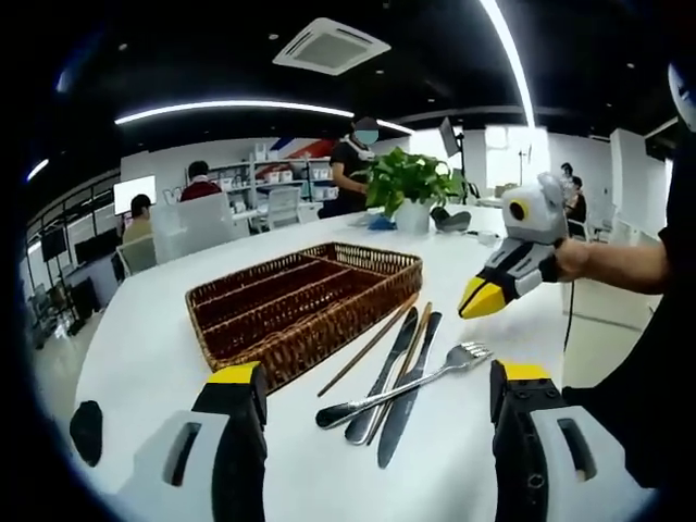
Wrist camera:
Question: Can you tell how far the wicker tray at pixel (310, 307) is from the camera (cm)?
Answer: 31.3 cm

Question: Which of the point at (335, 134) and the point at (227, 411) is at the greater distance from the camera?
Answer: the point at (335, 134)

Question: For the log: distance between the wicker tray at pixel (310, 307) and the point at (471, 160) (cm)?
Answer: 547.9 cm

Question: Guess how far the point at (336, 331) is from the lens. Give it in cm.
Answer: 24.7 cm

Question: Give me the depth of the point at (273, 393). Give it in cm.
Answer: 18.8 cm

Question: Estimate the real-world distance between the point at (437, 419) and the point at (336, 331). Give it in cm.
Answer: 14.2 cm

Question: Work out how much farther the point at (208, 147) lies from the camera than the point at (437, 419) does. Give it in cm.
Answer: 302.0 cm

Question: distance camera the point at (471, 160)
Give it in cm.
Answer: 452.9 cm

